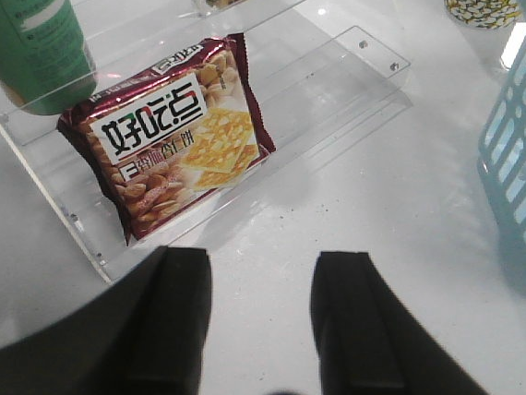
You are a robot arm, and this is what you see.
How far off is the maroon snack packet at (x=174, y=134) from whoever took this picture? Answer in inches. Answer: 13.0 in.
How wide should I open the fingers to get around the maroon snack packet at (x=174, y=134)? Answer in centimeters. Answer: 13.4 cm.
